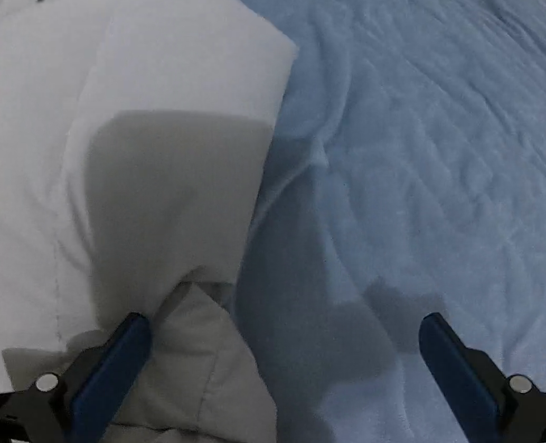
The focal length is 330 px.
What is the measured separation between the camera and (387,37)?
0.28 metres

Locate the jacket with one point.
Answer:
[45,148]

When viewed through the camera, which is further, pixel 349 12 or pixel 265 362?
pixel 349 12

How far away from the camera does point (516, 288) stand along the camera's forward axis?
15.0 cm

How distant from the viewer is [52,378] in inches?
2.52

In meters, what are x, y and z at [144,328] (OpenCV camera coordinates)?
(-0.044, 0.036, 0.101)

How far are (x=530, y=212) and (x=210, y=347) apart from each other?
0.731 ft

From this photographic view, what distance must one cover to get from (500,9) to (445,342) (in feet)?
1.83

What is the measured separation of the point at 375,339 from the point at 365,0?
37.9 cm

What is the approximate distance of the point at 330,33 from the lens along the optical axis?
27.3cm

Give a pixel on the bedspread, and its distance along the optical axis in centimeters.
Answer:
[467, 136], 21.2 centimeters

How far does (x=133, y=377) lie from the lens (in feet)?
0.29

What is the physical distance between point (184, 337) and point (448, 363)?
0.290ft

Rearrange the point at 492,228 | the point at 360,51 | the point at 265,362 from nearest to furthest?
the point at 265,362, the point at 492,228, the point at 360,51

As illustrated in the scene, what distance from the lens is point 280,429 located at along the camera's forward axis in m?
0.12

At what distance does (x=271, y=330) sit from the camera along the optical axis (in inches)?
5.74

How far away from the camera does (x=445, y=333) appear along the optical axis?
89 millimetres

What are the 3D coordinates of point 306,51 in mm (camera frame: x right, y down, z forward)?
(27, -147, 255)

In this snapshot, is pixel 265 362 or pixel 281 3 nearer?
pixel 265 362
